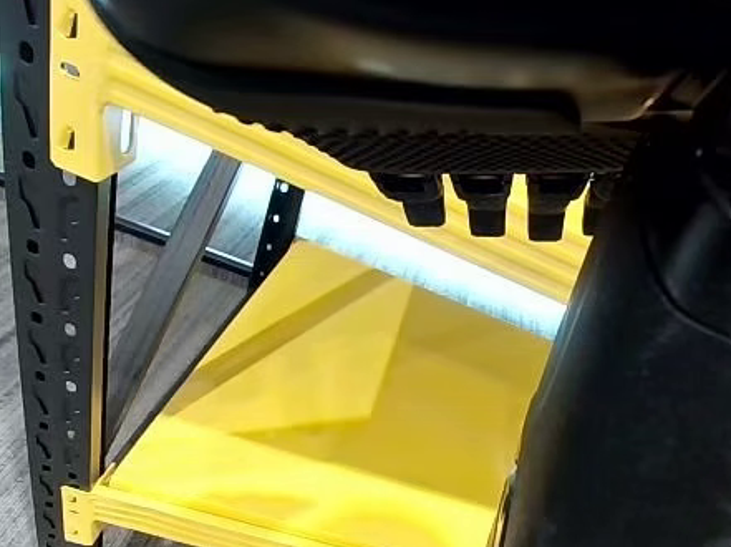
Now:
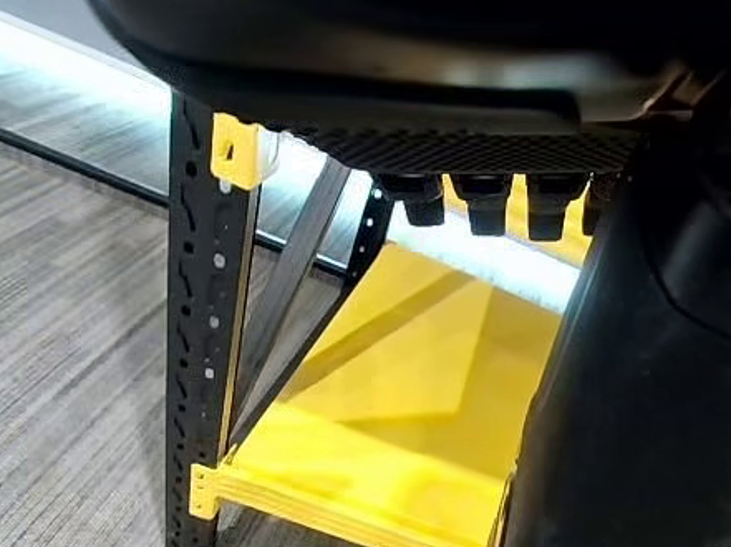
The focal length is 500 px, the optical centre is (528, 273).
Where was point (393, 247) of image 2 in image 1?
[304, 245]
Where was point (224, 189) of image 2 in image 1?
[68, 182]
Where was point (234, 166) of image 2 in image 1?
[77, 155]
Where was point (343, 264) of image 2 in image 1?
[250, 262]
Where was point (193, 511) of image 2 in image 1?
[69, 537]
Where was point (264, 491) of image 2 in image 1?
[153, 513]
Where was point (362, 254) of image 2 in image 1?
[269, 252]
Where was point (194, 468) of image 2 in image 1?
[65, 491]
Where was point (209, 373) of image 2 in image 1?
[71, 386]
